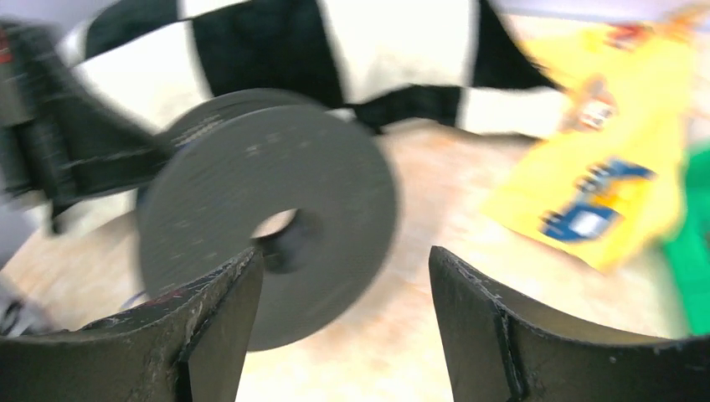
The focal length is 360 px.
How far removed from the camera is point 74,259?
0.548 metres

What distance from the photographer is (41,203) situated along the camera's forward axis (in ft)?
0.658

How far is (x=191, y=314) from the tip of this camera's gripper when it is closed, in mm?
75

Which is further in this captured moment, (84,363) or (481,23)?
(481,23)

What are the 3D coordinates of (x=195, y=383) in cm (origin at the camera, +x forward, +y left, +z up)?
(8.5, 3.8, -4.2)

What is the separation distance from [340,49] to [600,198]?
301 millimetres

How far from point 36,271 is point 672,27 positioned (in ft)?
3.103

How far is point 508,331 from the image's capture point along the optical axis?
7.6 centimetres

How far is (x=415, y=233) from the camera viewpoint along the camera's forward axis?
428 millimetres

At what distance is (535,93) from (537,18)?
0.769ft

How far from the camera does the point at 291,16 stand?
0.379 metres

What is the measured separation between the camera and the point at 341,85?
1.335ft

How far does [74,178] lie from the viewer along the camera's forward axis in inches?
8.60

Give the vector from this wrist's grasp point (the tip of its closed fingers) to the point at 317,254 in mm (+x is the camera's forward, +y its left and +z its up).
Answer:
(135, 25, -19)

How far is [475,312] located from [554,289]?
322 millimetres

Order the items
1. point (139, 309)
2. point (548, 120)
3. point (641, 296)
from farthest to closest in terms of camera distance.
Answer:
point (548, 120) > point (641, 296) > point (139, 309)

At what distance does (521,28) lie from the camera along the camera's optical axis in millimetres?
537

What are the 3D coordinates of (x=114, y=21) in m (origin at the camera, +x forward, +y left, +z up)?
(0.435, 0.293, 0.221)

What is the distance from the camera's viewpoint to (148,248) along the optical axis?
0.700ft

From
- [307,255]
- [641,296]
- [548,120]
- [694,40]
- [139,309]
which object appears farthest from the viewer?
[694,40]

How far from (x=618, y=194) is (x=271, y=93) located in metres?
0.326

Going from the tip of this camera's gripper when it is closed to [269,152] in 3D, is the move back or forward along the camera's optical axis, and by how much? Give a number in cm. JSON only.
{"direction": "forward", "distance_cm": 7.5}

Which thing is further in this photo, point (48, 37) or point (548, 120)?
point (548, 120)

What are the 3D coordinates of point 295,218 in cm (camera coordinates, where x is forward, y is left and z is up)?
(27.9, 4.6, -1.1)

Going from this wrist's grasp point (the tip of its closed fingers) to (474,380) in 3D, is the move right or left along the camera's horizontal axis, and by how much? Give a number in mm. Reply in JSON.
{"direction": "right", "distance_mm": 36}

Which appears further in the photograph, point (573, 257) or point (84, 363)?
point (573, 257)

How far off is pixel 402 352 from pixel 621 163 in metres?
0.295
